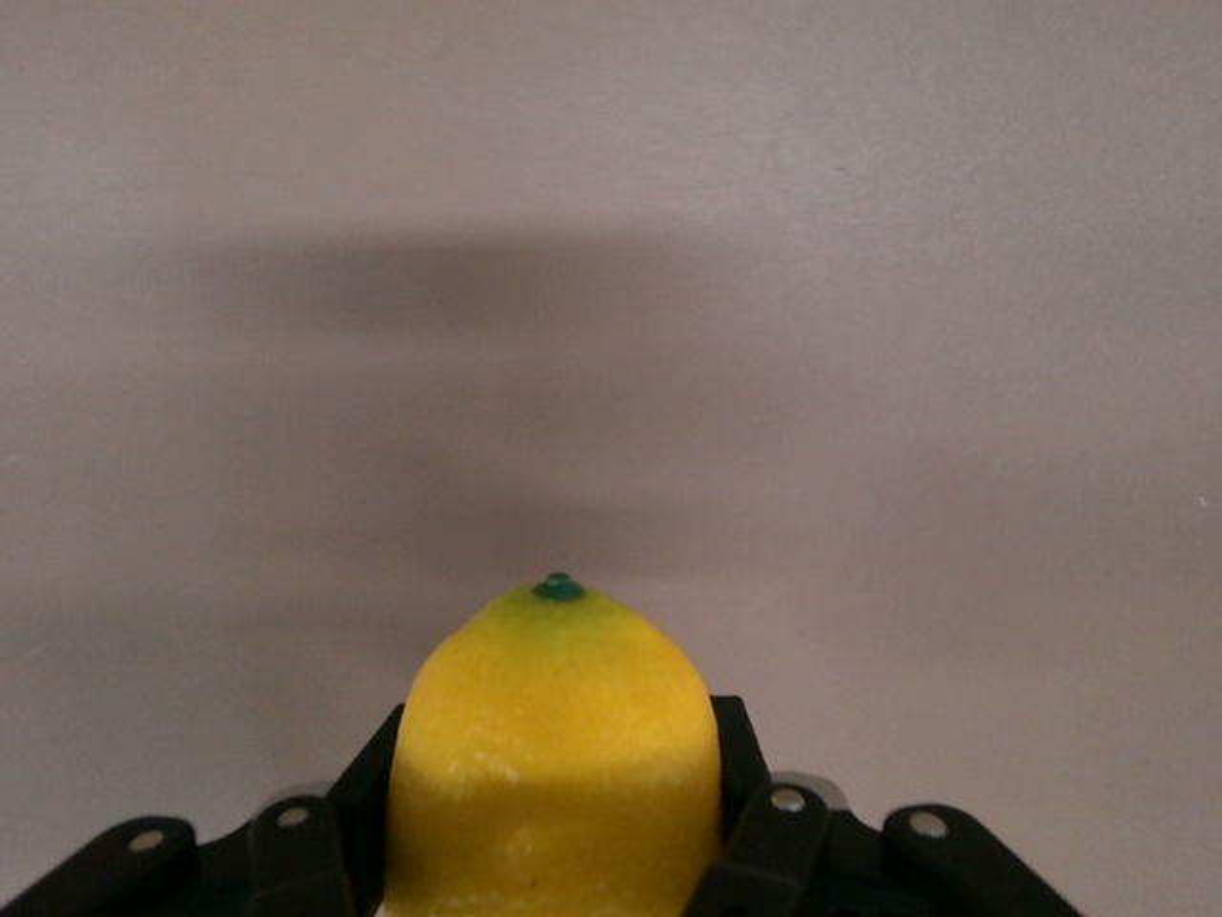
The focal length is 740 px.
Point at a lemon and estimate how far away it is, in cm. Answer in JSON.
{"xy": [558, 768], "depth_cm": 10.4}
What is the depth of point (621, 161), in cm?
23.8
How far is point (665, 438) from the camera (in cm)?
26.5
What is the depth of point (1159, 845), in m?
0.31
